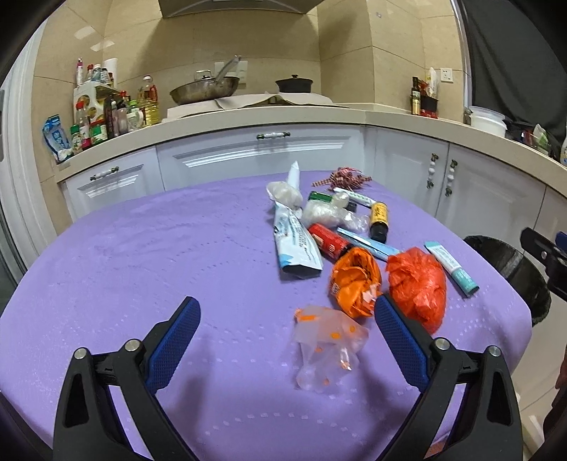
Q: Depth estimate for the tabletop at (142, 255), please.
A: 23.4 centimetres
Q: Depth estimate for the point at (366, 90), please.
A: 82.6 centimetres
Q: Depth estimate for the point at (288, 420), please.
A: 9.2 centimetres
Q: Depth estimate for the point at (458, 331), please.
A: 12.6 centimetres
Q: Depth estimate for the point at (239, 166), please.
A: 69.7 centimetres
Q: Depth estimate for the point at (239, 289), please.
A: 18.7 centimetres
